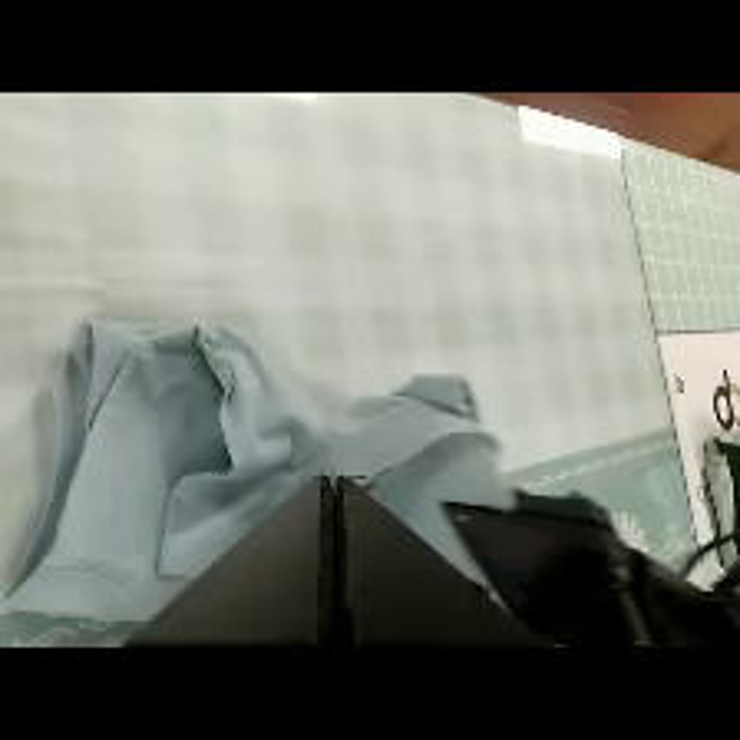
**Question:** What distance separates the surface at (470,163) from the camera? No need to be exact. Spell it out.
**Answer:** seventy-four centimetres

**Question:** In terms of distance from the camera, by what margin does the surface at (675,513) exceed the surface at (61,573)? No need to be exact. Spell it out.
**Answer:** forty-nine centimetres

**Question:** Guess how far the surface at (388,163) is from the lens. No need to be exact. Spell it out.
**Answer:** sixty-six centimetres

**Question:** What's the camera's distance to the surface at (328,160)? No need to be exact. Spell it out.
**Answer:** sixty-one centimetres

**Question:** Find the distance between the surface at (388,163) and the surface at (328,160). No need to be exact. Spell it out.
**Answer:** seven centimetres

